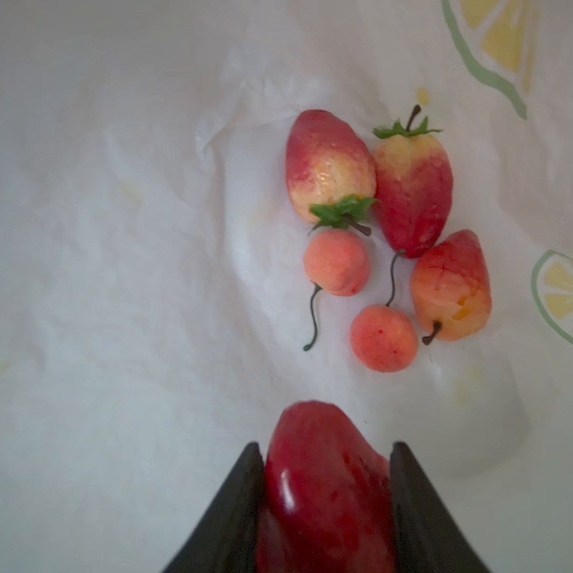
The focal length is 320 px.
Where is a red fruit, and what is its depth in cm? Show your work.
Location: (328, 514)
Edges: (265, 487), (389, 487)
Apparent size = 389 - 265 = 124 px
Real size ≈ 3.0 cm
Distance = focal length × real size / apparent size = 320 × 3.0 / 124 = 7.7 cm
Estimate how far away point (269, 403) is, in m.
0.189
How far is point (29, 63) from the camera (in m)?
0.171
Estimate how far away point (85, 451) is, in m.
0.163
